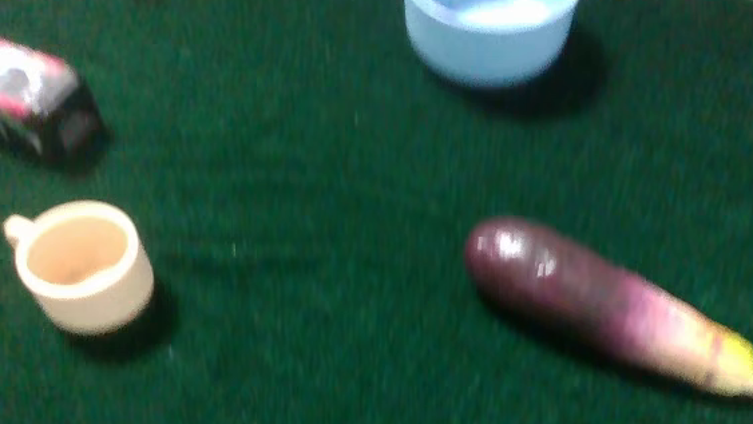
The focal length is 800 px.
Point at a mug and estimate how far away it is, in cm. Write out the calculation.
Position in the image: (82, 260)
Endpoints: (62, 204), (105, 331)
Size in pixels = sqrt((105 - 62)^2 + (331 - 204)^2) = 134 px
True size ≈ 6.7 cm
Depth = focal length * true size / size in pixels = 800 * 6.7 / 134 = 40.0 cm
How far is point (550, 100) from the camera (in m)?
0.522
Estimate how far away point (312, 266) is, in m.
0.441
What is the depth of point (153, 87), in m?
0.515
